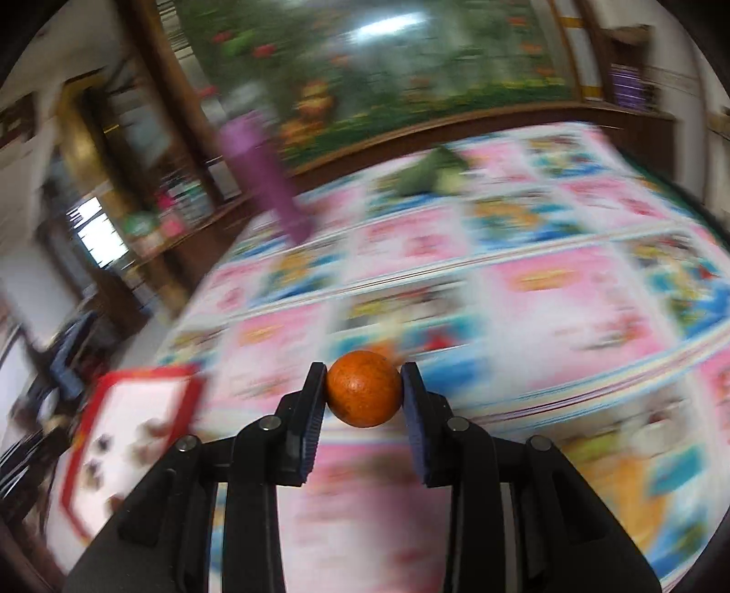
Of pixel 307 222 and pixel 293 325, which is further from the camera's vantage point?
pixel 307 222

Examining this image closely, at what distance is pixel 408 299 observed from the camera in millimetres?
249

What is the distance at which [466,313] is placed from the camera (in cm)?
21.1

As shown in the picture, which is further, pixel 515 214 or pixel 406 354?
pixel 515 214

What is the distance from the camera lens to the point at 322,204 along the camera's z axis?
0.516m

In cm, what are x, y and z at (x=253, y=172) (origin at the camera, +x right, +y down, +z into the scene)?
(-15.9, -18.9, 35.9)

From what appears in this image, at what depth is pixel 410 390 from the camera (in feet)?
0.330

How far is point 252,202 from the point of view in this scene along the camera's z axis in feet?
4.535

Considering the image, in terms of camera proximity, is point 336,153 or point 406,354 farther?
point 336,153

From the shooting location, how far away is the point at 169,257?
5.721 ft

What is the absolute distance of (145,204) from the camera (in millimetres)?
1587

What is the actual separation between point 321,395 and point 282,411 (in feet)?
0.070

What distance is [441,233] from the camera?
0.308 m

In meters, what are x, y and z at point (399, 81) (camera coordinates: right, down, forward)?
(0.166, -0.968, 0.954)

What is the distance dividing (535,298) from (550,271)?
3.8 cm

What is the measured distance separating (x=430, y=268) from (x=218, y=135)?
1.475 meters

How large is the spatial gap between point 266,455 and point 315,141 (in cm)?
138.6

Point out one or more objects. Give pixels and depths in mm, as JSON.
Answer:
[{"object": "patterned tablecloth", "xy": [570, 319], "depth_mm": 164}, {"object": "red-rimmed tray", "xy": [141, 379], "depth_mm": 292}]
